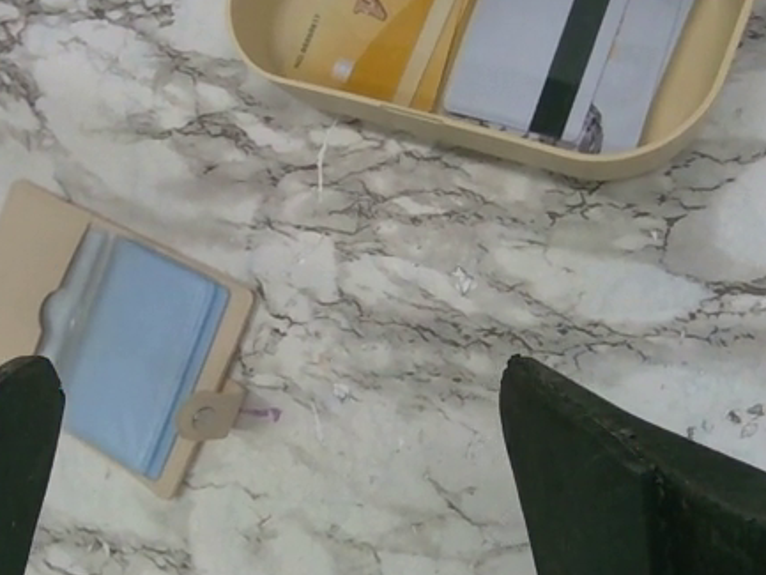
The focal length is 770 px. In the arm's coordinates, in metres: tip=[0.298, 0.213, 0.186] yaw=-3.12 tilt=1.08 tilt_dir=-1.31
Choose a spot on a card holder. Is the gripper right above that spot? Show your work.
Card holder: at (87, 298)
Going straight down, the gripper lands at: (469, 383)
Error right in the image ≈ -0.189 m
Error up in the image ≈ 0.045 m
Image right, in the arm's axes = (cos(yaw), sin(yaw)) = (cos(-3.12), sin(-3.12)) = (-1.000, -0.022)
Image up, in the arm's axes = (-sin(yaw), cos(yaw)) = (0.022, -1.000)
Move = error right × image right + error up × image up = -0.189 × (-1.000, -0.022) + 0.045 × (0.022, -1.000) = (0.190, -0.041) m
Goal = tip + move = (0.298, 0.213) + (0.190, -0.041) = (0.488, 0.172) m
Distance to move = √(0.190² + (-0.041)²) = 0.194 m
Lined up (within 0.02 m)? 0.194 ≥ 0.02, so no
